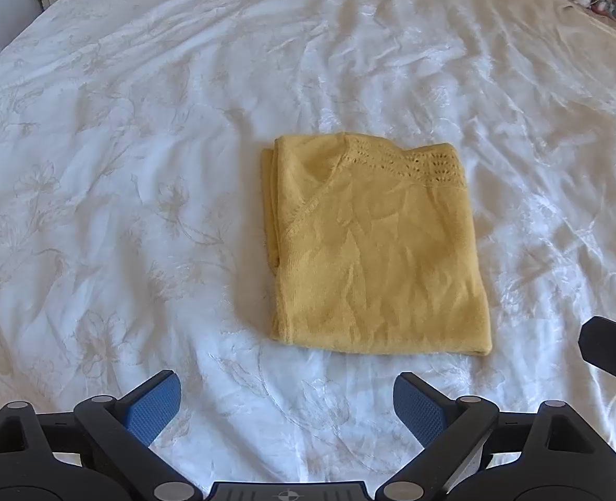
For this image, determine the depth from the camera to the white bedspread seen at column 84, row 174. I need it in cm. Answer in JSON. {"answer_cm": 40.4}
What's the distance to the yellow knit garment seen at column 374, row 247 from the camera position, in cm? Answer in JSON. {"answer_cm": 34.5}
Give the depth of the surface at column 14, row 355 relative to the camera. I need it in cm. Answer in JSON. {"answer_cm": 27.5}
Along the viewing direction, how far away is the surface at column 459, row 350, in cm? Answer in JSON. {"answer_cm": 30.8}
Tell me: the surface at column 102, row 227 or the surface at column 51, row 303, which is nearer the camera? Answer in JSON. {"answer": "surface at column 51, row 303"}
